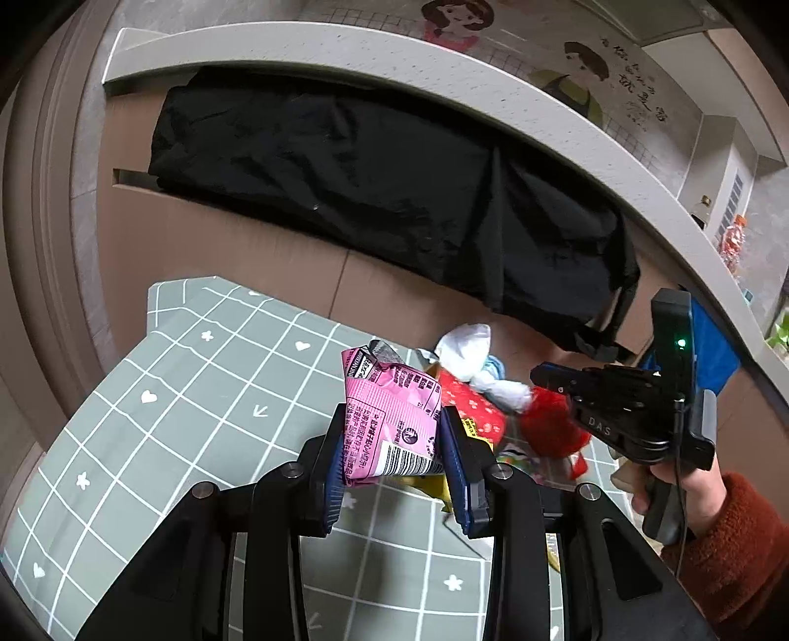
the pink wrapper at (393, 408) z distance from camera = 103 mm
estimated width of the pink wrapper at (393, 408) = 33 mm
